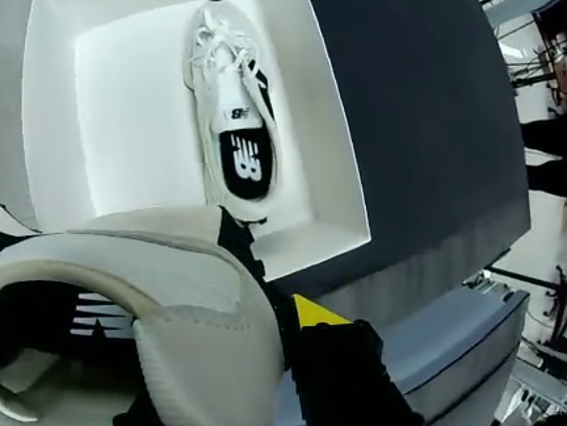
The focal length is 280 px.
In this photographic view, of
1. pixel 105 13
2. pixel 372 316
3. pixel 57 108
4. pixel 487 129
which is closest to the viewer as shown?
pixel 57 108

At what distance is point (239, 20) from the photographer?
29.0cm

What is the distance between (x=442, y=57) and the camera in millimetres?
439

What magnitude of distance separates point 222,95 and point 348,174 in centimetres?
15.1

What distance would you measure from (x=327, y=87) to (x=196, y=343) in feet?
0.83

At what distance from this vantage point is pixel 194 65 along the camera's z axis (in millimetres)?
269

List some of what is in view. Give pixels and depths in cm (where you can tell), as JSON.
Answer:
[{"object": "shoebox", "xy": [318, 137], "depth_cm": 30.9}, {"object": "held shoe", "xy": [116, 316]}]

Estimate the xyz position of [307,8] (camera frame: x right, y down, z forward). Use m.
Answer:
(0.028, -0.209, 0.229)

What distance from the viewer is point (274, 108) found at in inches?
14.34

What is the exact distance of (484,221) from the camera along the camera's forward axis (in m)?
0.51

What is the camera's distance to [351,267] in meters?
0.42

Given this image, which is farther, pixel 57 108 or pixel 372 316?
pixel 372 316

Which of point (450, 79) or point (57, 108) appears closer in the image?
point (57, 108)

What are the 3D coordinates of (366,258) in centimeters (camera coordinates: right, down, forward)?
(13.4, 7.4, 42.8)

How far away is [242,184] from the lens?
319mm

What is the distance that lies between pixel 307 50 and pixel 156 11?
9.80 inches

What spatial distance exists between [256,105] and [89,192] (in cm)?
24.9

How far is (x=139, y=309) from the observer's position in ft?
0.20
